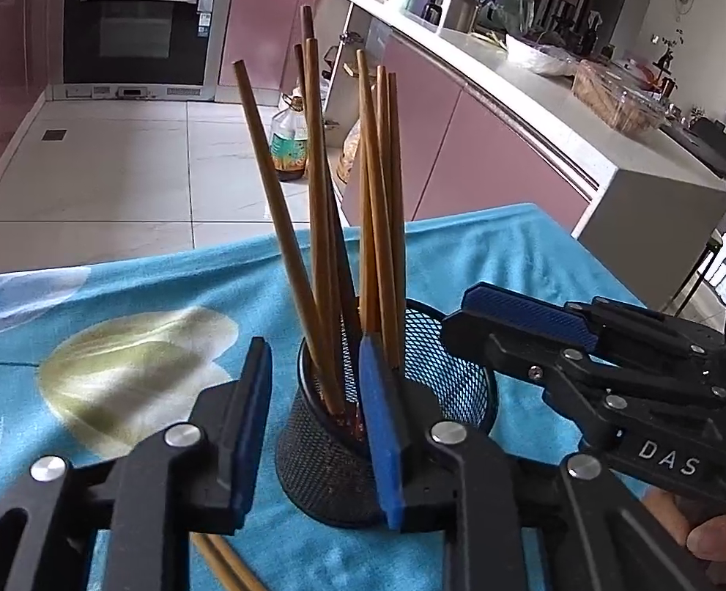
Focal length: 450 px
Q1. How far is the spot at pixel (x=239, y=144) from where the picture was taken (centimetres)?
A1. It's about 190.0 cm away.

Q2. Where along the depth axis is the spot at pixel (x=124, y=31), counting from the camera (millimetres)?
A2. Maybe 1670 mm.

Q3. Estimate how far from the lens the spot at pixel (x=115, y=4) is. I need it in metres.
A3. The spot at pixel (x=115, y=4) sits about 1.546 m away.

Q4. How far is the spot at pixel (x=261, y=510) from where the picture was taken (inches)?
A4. 8.6 in or so.

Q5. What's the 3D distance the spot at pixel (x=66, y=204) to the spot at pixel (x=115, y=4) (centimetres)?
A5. Roughly 107.4 cm.

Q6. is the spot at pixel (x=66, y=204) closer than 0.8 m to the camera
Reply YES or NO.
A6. NO

